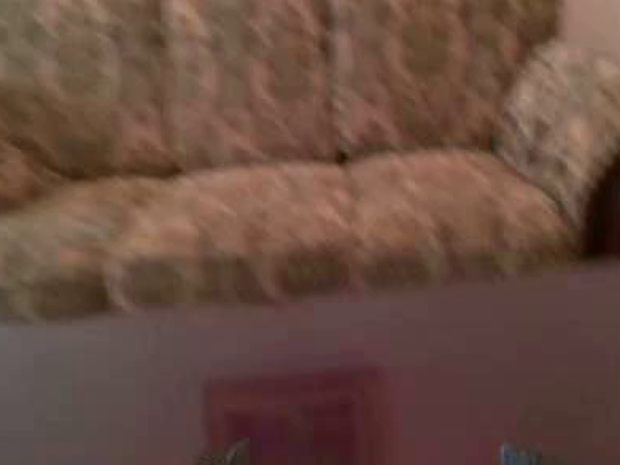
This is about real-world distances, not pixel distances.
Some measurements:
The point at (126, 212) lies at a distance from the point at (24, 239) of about 0.26 metres.
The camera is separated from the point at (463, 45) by 1.69 metres.
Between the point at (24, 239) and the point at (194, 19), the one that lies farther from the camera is the point at (194, 19).
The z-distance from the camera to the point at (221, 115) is 1.76 metres.
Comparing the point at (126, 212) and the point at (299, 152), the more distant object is the point at (299, 152).
